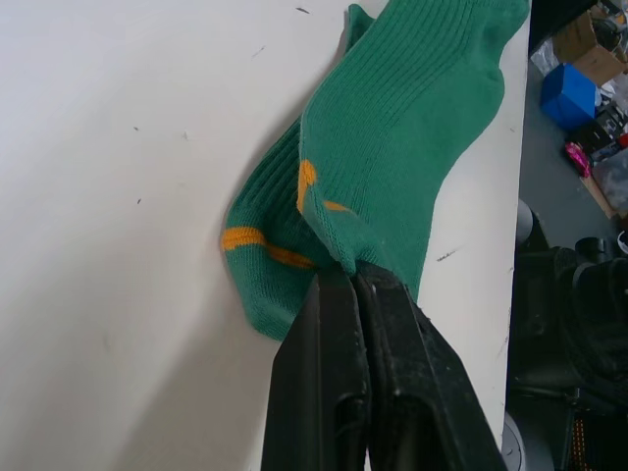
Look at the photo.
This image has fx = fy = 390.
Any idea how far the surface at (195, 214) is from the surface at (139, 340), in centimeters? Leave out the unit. 4.6
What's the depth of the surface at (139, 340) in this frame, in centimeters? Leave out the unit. 11.8
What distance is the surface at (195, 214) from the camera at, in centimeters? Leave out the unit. 13.9
